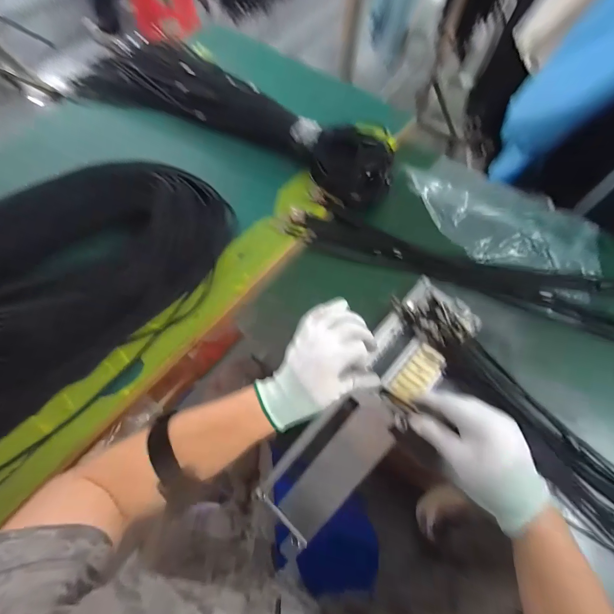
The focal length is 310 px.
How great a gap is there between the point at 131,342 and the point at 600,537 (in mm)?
595

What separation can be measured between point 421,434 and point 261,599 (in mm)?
220

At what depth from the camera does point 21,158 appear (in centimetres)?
164.3

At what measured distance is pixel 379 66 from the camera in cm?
142.8

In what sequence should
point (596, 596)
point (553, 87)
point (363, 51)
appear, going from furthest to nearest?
point (363, 51) > point (553, 87) > point (596, 596)

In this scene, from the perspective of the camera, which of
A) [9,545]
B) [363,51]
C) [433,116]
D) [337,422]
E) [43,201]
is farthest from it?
[433,116]

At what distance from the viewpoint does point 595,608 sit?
0.240 metres

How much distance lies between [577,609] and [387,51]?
1793 mm

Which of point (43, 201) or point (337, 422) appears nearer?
point (337, 422)

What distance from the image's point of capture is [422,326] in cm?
42.9

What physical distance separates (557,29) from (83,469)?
121.5cm

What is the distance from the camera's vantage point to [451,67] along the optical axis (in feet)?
5.641

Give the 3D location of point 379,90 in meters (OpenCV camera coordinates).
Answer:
(0.344, -1.035, 1.506)

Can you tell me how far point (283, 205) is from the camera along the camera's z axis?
52.1cm

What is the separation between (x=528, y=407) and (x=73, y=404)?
22.11 inches

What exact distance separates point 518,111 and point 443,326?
0.663 m

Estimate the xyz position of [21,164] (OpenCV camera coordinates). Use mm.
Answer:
(-1537, -762, 1638)

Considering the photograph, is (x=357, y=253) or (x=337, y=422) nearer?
(x=337, y=422)

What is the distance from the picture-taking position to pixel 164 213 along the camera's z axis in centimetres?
44.8

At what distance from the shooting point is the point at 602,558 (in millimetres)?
342

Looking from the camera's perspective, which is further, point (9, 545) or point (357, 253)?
point (357, 253)

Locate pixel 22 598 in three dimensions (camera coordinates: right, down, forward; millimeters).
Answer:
(-155, 159, 163)

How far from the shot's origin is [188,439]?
314mm
